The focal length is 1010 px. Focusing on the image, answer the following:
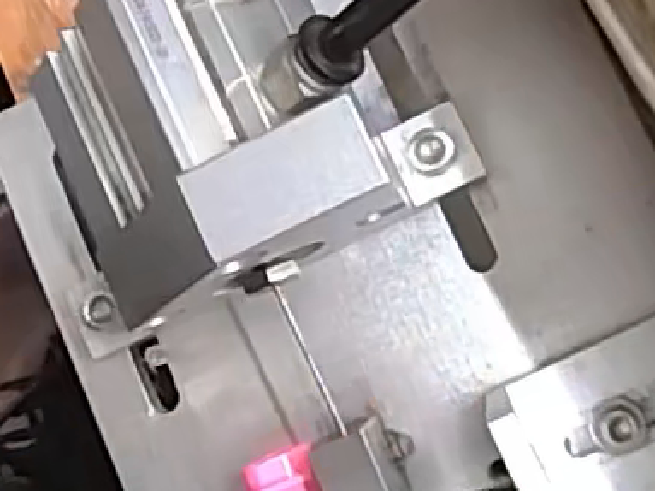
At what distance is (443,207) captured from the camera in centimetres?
25.4

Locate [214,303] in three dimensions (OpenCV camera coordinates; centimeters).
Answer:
(-2.9, 1.5, 26.2)

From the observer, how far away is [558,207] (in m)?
0.251

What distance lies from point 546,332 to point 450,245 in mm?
31

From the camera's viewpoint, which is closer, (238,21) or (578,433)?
(238,21)

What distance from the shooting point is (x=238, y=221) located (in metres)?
0.192

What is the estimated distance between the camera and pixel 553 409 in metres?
0.242

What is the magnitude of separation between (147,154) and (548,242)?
0.101 meters

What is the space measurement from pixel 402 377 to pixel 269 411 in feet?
0.115

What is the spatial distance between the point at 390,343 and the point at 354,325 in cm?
1.0

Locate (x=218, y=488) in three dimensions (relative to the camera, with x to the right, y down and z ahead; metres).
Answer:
(-0.028, 0.062, 0.259)

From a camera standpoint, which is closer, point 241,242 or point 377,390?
point 241,242

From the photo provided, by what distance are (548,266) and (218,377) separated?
0.088 metres

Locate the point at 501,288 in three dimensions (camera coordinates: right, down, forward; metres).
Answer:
(0.043, 0.011, 0.251)

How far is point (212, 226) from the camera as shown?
0.193 meters

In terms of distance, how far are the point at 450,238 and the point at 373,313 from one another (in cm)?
2.7

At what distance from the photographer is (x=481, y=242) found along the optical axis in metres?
0.252

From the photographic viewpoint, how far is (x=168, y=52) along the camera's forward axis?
20.4cm

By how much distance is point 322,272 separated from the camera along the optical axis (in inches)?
10.19

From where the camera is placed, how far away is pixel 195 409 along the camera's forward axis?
0.263 meters

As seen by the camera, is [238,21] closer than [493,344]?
Yes
